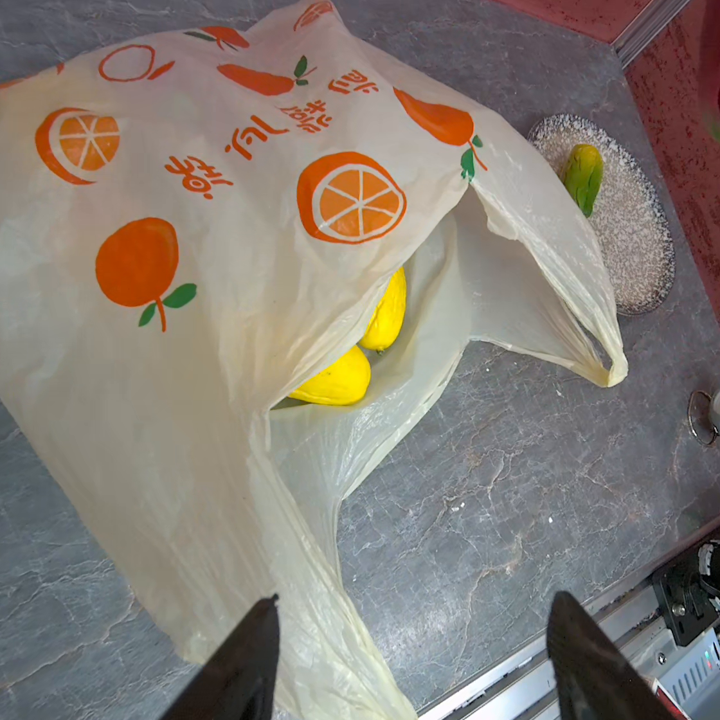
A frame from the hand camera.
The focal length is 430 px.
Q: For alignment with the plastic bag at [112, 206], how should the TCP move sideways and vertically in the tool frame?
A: Left: 5.6 in; up: 2.4 in
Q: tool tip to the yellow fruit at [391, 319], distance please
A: 10.3 in
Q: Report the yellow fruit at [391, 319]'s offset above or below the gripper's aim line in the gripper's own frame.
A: Down: 1.3 in
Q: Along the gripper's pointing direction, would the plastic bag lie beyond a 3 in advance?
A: Yes
